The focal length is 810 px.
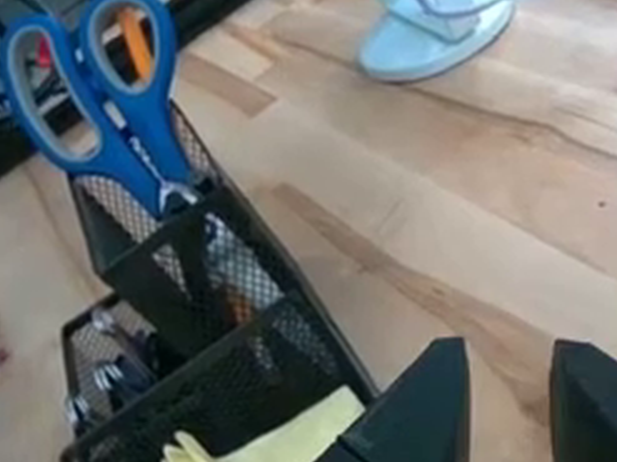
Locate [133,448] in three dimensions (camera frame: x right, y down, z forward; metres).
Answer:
(-0.061, 0.078, 0.305)

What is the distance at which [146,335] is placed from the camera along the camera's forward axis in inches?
14.38

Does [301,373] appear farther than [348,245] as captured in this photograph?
No

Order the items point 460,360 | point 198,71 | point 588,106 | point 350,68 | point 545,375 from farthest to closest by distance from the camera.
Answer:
point 198,71 > point 350,68 > point 588,106 > point 545,375 > point 460,360

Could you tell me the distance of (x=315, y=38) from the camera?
0.60m

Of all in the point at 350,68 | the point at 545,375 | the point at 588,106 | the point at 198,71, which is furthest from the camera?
the point at 198,71

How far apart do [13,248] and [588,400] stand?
55.4cm

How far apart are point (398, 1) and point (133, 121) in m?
0.26

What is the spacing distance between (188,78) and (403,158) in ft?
0.96

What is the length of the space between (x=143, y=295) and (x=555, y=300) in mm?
152

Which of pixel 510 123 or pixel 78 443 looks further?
pixel 510 123

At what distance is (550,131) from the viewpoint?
382 millimetres

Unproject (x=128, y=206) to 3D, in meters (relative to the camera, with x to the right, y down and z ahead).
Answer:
(-0.068, -0.010, 0.332)

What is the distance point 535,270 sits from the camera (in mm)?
321

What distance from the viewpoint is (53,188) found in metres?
0.64

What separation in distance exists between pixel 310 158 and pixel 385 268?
0.13m

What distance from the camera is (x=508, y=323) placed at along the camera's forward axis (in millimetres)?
308

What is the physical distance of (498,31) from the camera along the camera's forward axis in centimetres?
47.1

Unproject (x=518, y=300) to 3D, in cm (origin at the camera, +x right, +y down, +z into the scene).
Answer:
(8.3, 2.8, 31.4)

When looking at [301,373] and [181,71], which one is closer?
[301,373]

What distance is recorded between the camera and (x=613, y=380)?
87 mm

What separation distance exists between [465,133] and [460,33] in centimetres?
8.6

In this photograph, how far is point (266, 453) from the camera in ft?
1.00
